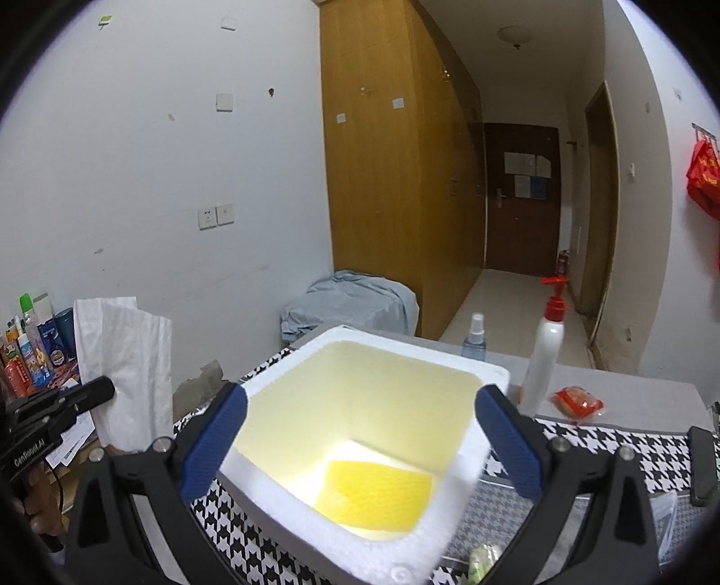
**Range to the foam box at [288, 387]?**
21.5 cm

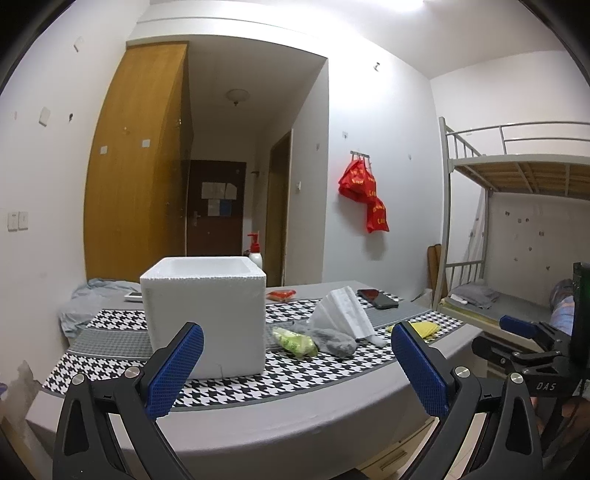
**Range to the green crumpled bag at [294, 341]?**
38.6 cm

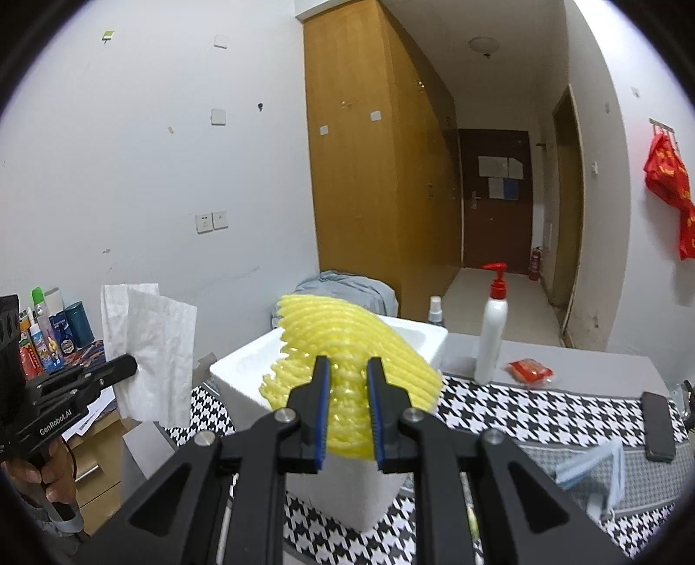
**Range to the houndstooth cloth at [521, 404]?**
33.1 cm

